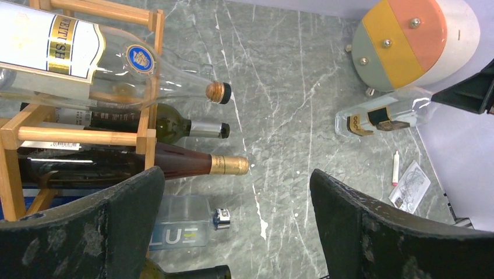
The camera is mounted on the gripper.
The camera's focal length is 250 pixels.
Does the wine rack at (x=19, y=129) have to shift right or left so it's in the horizontal middle of the photo?
[A] right
[B] left
[A]
Given the location of the wine bottle at (x=77, y=64), what camera-frame translation (left/right, up/down, forward/back) would bring the wine rack at (x=19, y=129) to it?
[A] right: 5 cm, up: 6 cm and forward: 0 cm
[B] left: 5 cm, up: 6 cm and forward: 0 cm
[C] left: 5 cm, down: 6 cm and forward: 0 cm
[D] right: 5 cm, down: 6 cm and forward: 0 cm
[A]
